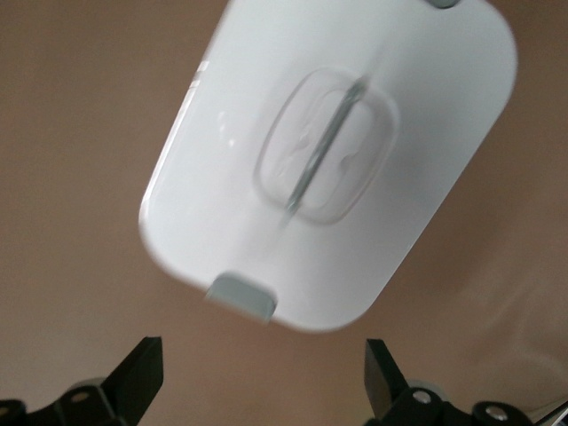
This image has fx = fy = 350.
Checking: how far is the spot at pixel (282, 253) from my camera right now in cm? Leave out the unit.
Answer:
32.1
distance camera the clip at (241, 295)
In cm, please. Leave out the unit.
Answer:
32.1
Checking: how far is the whole lid at (222, 177) from my camera right now in cm? Leave out the unit.
Answer:
29.5
What distance separates the spot at pixel (257, 143) from the camera in cm? Leave out the unit.
Answer:
29.0
What's the depth to the handle at (327, 146) in cm? Leave out the unit.
Answer:
29.5
Along the camera's depth axis, how much farther is the spot at pixel (536, 295) than the spot at pixel (28, 142) in cm? Leave out the unit.
Answer:
11.6
I'd like to know which is nearer the camera: the spot at pixel (212, 188) or the spot at pixel (471, 333).
Answer:
spot at pixel (212, 188)
